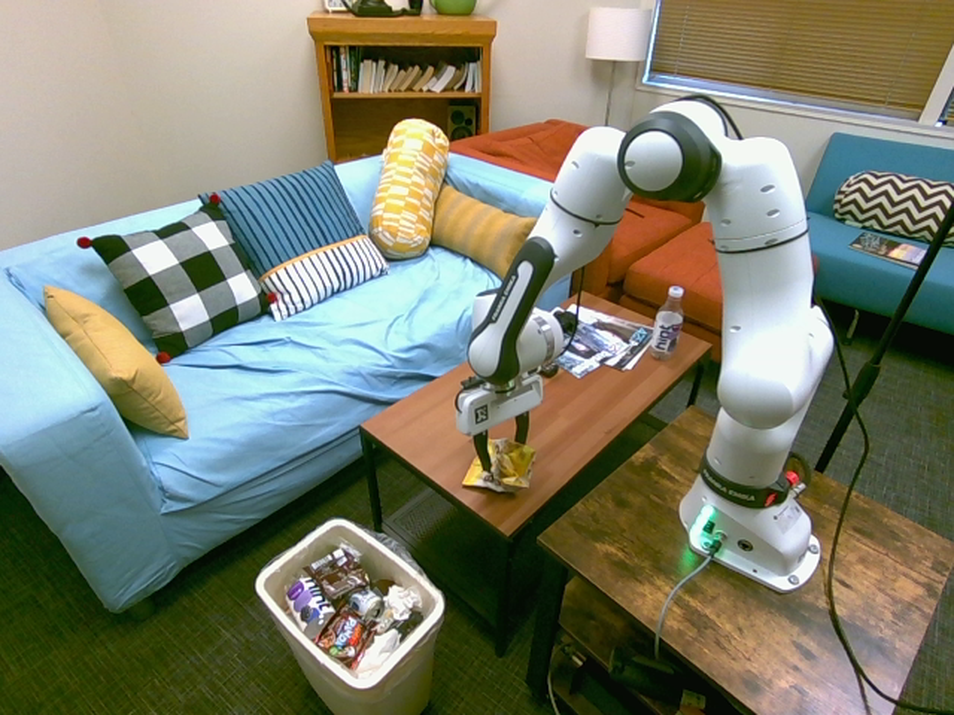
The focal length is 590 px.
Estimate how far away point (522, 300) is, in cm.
87.7
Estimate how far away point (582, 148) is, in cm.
79.9
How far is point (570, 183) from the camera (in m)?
0.818
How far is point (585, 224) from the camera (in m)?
0.830
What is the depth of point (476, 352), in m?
0.946
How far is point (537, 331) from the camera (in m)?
0.973
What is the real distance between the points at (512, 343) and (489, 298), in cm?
14.8
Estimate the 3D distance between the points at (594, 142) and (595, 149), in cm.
1.1
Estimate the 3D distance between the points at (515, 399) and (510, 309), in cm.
28.4
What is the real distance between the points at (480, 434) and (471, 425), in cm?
4.0
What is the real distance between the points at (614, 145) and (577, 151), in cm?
5.1
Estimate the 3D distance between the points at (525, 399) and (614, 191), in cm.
47.3
